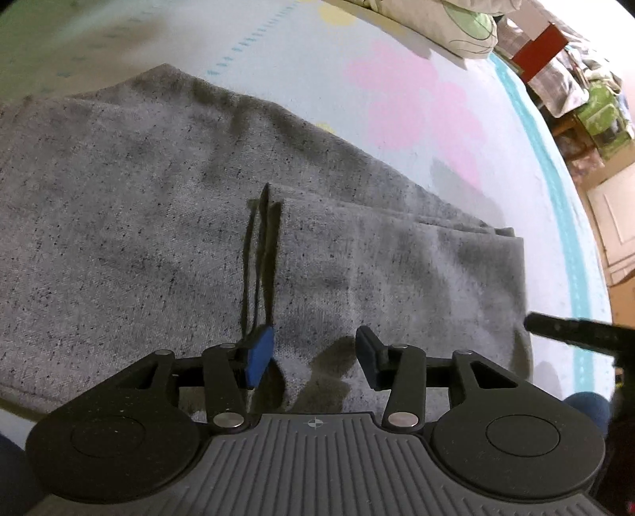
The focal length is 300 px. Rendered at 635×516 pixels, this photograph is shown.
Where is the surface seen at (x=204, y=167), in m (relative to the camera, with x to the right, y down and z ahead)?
(-0.071, -0.066, 0.176)

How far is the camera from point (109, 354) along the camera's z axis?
0.403 ft

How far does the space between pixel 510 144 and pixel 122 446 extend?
58.1cm

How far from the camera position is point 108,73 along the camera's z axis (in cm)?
17.6

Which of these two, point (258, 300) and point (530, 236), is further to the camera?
point (530, 236)

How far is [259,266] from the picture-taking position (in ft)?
0.534

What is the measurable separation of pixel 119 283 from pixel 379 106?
0.948 ft

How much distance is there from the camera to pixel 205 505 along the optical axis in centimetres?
3.7

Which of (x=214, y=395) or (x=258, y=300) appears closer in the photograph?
(x=214, y=395)

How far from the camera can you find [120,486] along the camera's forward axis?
35 millimetres

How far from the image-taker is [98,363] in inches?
4.69

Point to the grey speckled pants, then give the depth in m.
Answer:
(158, 222), 0.155 m

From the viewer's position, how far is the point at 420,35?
0.460 m

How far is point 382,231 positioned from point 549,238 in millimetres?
339

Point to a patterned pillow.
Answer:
(448,24)

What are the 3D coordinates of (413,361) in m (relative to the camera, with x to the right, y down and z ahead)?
(0.033, 0.030, 0.091)

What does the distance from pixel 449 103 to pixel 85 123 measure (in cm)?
44.3

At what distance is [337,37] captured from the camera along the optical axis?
318 millimetres

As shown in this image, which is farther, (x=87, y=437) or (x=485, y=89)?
(x=485, y=89)
